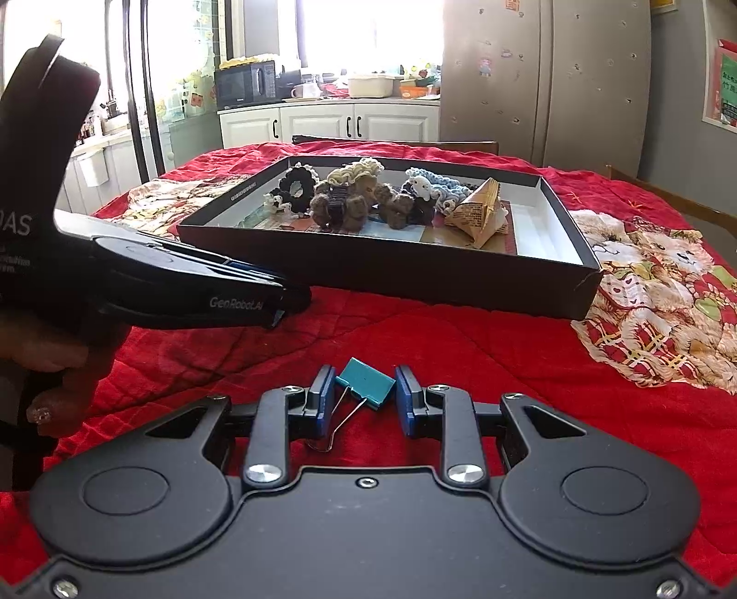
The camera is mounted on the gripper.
| the teal binder clip located at x=366, y=388 to the box located at x=415, y=277 straight line | 9.1 centimeters |
| pixel x=87, y=269 distance to camera | 7.4 centimeters |
| the box located at x=415, y=277 depth estimate | 21.6 centimeters |
| distance between pixel x=406, y=460 and pixel x=89, y=160 | 305.0 centimeters |
